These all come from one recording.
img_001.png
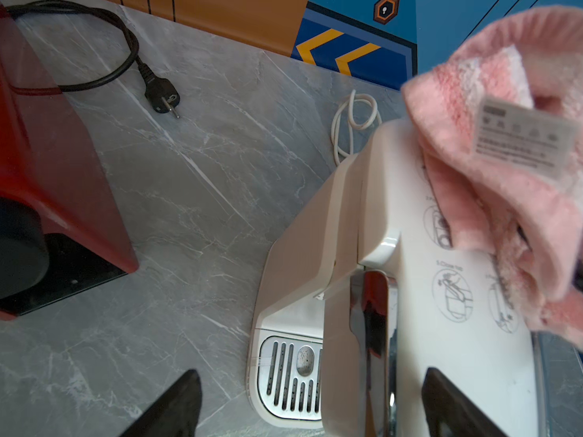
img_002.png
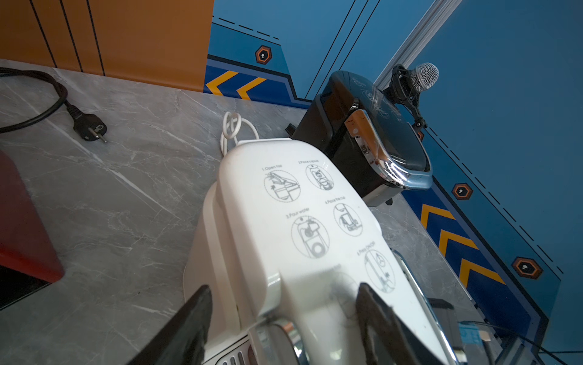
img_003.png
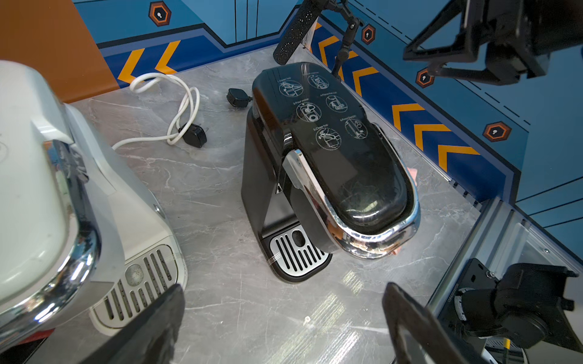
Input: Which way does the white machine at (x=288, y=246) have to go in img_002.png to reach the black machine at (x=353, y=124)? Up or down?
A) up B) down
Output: A)
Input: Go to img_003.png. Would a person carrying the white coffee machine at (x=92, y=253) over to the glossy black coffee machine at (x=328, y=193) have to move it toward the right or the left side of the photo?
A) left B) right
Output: B)
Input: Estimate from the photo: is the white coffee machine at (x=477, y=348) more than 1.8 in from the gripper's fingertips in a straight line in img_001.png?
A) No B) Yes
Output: B)
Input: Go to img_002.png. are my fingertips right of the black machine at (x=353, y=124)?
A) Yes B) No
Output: B)
